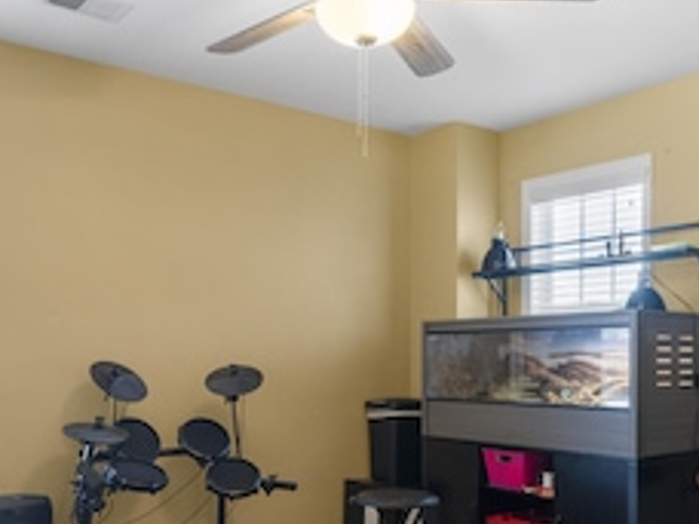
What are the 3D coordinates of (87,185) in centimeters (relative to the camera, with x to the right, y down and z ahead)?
(-121, -34, 384)

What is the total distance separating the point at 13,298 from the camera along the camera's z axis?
3581 mm

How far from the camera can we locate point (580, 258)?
174 inches

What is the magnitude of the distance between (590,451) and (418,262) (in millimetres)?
1810

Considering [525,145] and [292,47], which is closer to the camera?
[292,47]

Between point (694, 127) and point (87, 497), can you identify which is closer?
point (87, 497)

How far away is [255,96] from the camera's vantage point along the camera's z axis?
441cm

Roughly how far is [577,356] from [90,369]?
2236 mm

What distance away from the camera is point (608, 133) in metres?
4.31

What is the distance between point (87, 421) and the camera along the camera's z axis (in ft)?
12.2

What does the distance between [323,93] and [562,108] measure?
1.31 meters

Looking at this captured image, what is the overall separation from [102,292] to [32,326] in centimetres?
36

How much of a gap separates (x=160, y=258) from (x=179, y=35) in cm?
108

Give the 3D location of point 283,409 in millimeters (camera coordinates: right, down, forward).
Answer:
(-354, 815, 4381)

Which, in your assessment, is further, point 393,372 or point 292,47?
point 393,372

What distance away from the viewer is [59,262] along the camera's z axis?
3.73 m

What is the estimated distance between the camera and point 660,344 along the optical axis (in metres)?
3.51

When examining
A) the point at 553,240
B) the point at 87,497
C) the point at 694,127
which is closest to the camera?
the point at 87,497

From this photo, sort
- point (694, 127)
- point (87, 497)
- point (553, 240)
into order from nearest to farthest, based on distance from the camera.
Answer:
point (87, 497), point (694, 127), point (553, 240)

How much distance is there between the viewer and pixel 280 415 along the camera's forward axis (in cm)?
437

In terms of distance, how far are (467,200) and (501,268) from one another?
0.46 metres

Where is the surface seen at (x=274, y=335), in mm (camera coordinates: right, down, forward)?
(-403, 416, 4404)

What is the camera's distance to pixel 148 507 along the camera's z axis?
385cm
